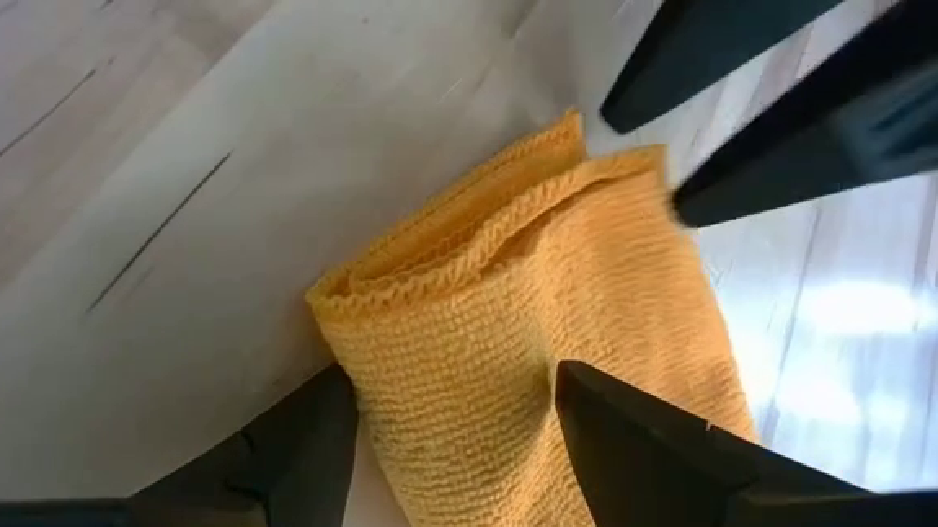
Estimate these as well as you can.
What translation, sideways and vertical only, points the jaws at the orange towel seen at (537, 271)? Answer in millimetres. Number only. Use signs: + is right and up. Answer: (+13, +21)
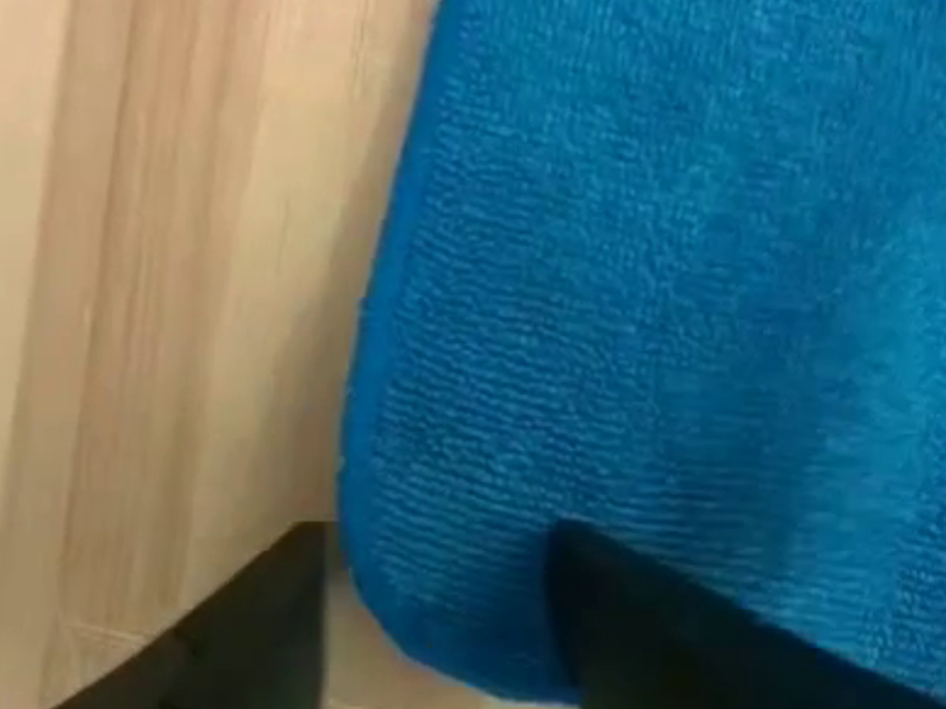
What translation, sideways and vertical only, points the jaws at the blue cloth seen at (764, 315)? Answer in millimetres. Number only. Use signs: + is right and up. Answer: (+38, +33)
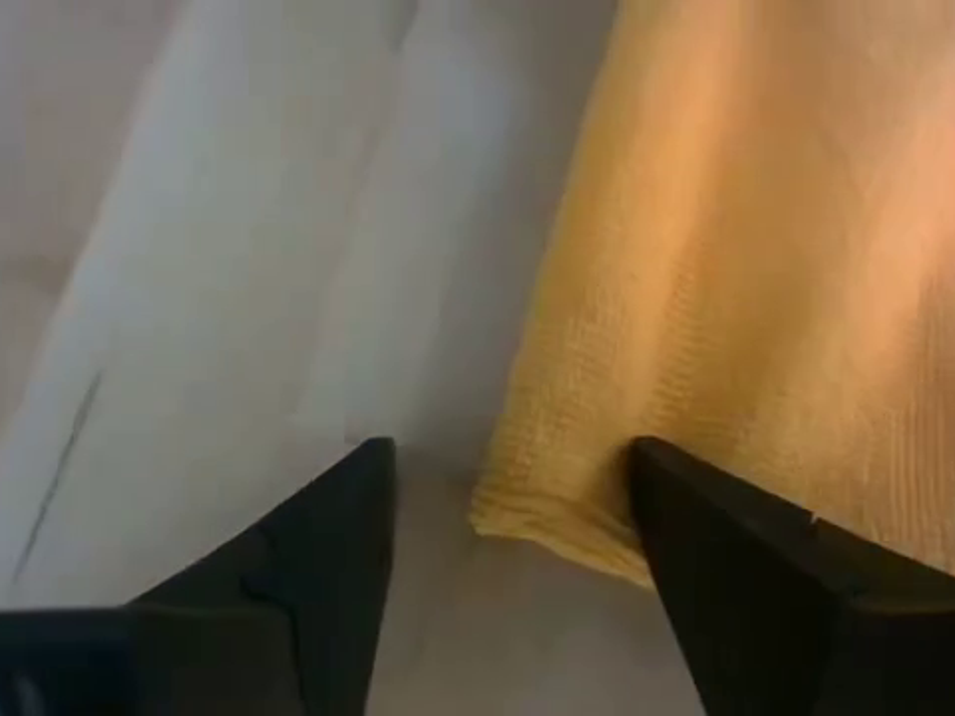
What translation, sideways and vertical only, points the jaws at the orange towel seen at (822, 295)? Answer in millimetres. Number only. Use signs: + is right and up. Answer: (+53, +25)
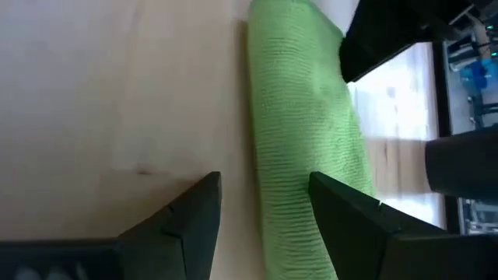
What translation, sideways and vertical only, points the jaws at the lime green towel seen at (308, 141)? Answer in millimetres. Number only. Use signs: + is right and up. Answer: (+17, +15)
